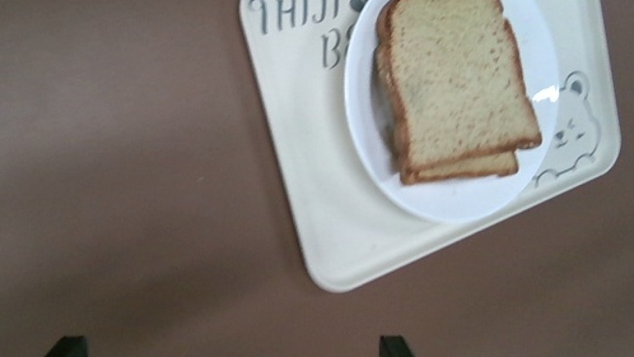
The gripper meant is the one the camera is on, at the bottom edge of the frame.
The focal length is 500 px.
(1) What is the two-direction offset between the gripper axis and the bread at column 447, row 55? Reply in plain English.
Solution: For a straight-on approach to the bread at column 447, row 55, shift the end effector 15.2 centimeters right and 12.4 centimeters up.
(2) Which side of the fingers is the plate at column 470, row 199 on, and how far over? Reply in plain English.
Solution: For the fingers to line up with the plate, the hand should shift 20.0 centimeters right.
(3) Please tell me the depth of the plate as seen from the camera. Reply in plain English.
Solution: The camera sees the plate at a depth of 45.9 centimeters.
